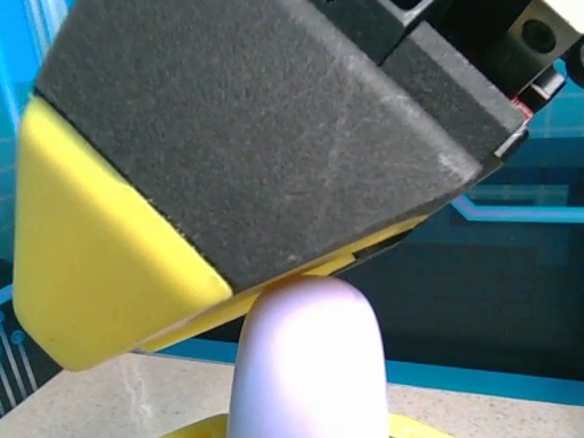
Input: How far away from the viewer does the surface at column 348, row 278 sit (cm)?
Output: 69.3 centimetres, roughly.
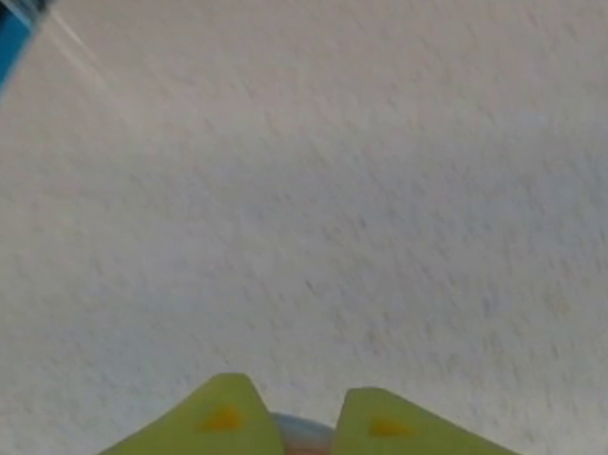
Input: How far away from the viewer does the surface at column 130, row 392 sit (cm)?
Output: 53.5 centimetres, roughly.
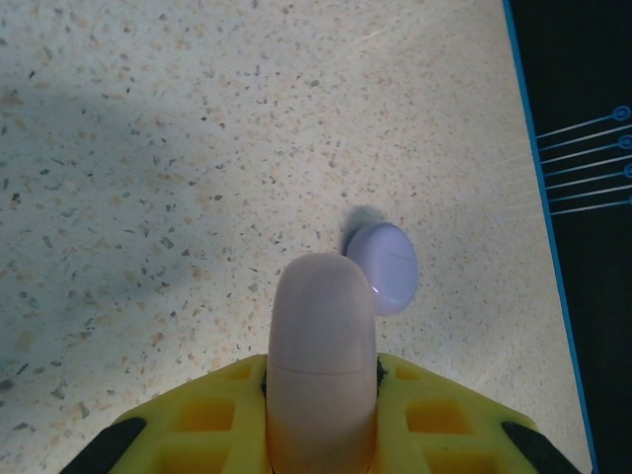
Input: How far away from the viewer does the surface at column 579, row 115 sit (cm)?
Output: 50.5 centimetres, roughly.
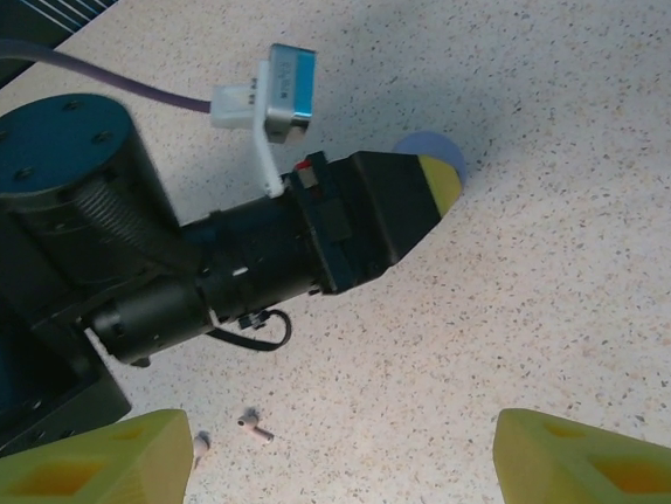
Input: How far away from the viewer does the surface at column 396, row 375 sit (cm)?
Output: 32.2 centimetres, roughly.
